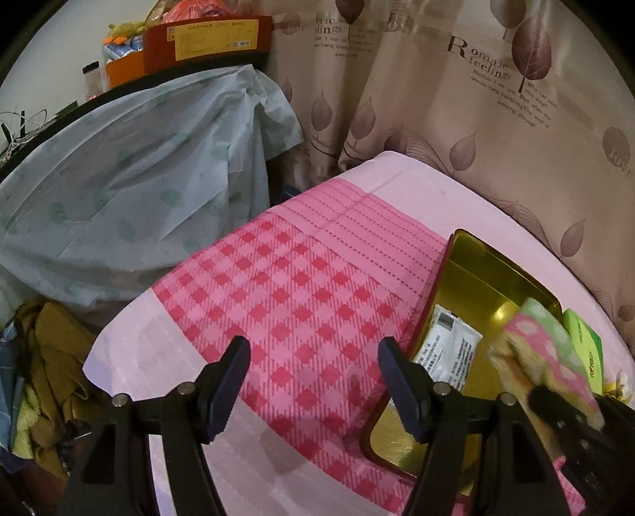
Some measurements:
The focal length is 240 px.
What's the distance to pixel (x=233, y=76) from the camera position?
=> Depth: 17.0 in.
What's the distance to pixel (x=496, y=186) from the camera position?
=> Depth: 13.6 in.
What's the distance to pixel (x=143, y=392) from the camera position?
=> Depth: 5.4 in.
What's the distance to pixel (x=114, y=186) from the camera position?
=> Depth: 15.3 in.
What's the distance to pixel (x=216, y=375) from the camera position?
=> Depth: 3.2 in.
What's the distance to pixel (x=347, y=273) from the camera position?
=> Depth: 9.0 in.
